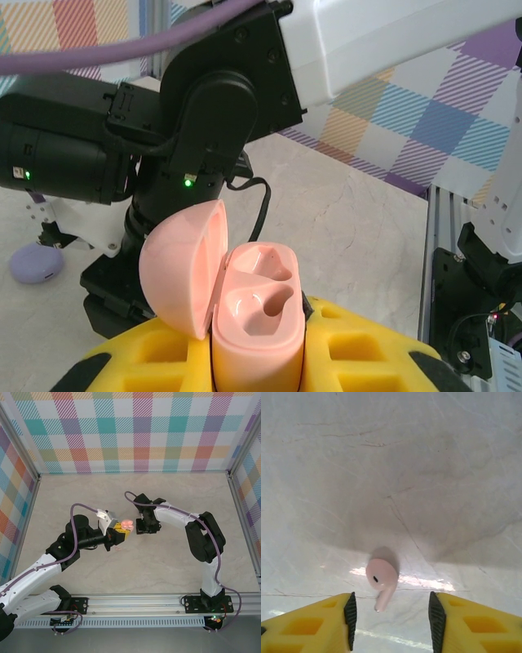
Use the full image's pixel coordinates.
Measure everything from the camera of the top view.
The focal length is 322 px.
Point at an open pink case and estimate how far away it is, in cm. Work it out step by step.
Location: (257, 314)
Edges: (170, 217), (300, 375)
Size in pixels = sqrt((300 - 170)^2 + (375 - 217)^2) = 205 px
True size: about 4.6 cm
Distance from the camera = focal length * true size / size in pixels = 322 * 4.6 / 205 = 7.2 cm
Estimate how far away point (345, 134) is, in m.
0.728
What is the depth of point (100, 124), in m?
0.167
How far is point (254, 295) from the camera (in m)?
0.076
